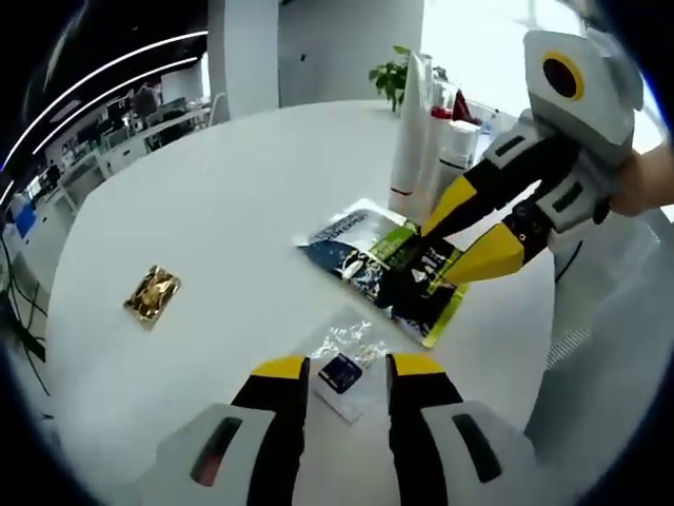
distance from camera to the small gold foil packet at 154,293? Roughly is fine.
16 centimeters

What is the direct line distance between the round white table at 221,221 and the potted plant at 393,76? Roughly is fine.
93 centimeters

In three-dimensional space, how far apart are the spot at 503,329 and the small gold foil packet at 154,293? Roughly is fine.
34 centimeters

How much farther away does the round white table at 221,221 sit than the spot at 419,105? Roughly is fine.
8 centimeters

In this picture, how far from the camera is the spot at 343,302? Roughly is fine.
18 centimeters

what is distance of the potted plant at 393,76 to the camera
Roughly is fine.
71 centimeters

